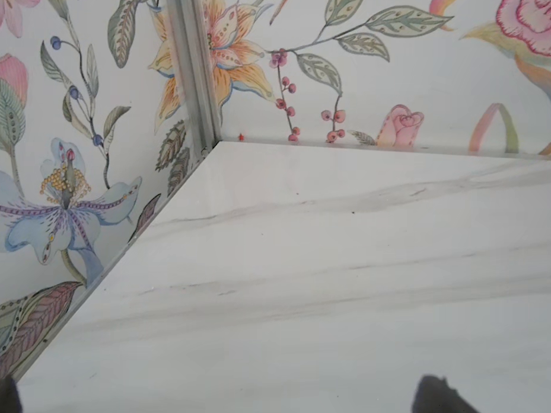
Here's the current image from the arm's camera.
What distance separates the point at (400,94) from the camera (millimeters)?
519mm.

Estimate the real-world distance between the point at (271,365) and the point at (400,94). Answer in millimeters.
366mm.

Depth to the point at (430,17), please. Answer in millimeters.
470mm.

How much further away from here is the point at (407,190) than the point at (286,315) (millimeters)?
116mm.

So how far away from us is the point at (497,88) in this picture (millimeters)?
487mm.

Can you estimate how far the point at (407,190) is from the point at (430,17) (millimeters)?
192mm.

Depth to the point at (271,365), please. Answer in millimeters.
287mm.

